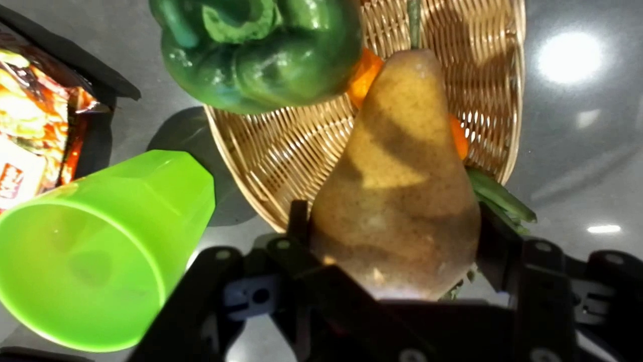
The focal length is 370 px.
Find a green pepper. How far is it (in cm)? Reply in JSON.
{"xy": [261, 60], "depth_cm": 13.0}
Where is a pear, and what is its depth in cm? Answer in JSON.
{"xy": [396, 175], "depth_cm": 13.2}
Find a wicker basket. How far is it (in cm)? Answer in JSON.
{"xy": [294, 156], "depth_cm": 24.5}
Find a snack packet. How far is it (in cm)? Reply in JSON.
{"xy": [35, 125], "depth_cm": 23.4}
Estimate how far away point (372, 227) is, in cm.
13.1
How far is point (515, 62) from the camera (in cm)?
18.1
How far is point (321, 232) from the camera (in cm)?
14.0
